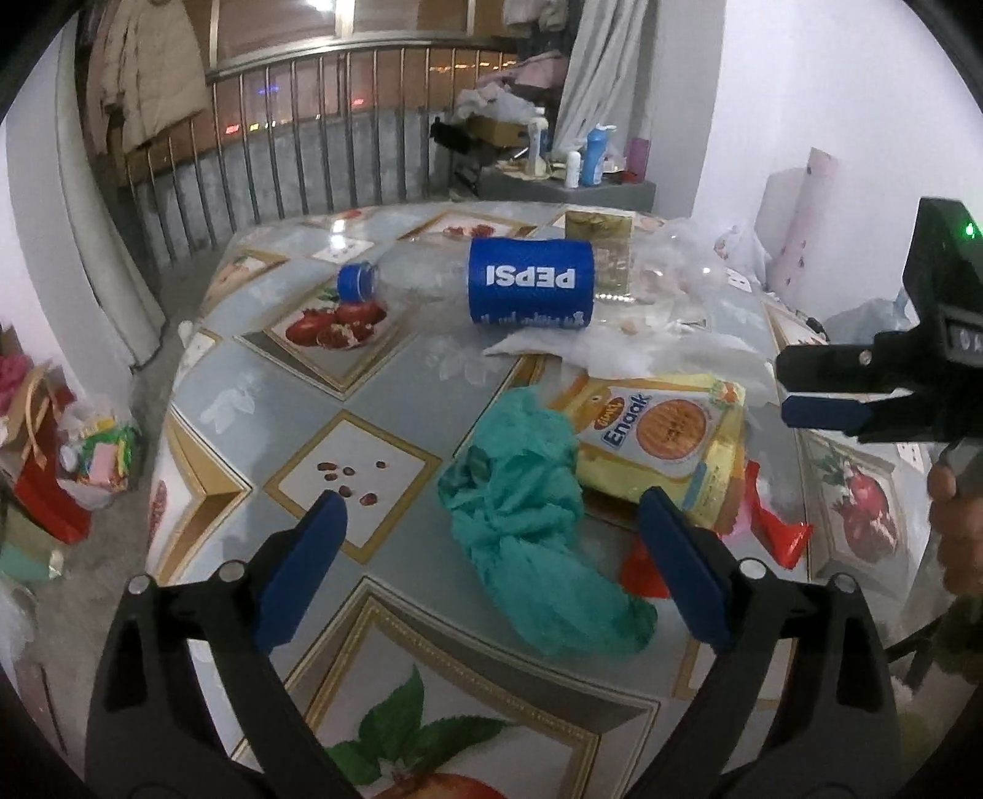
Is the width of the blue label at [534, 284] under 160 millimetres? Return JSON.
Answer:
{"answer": true}
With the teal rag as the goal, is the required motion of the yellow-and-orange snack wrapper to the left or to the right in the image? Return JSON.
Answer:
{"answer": "left"}
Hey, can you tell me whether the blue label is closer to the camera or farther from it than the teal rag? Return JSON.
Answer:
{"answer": "farther"}
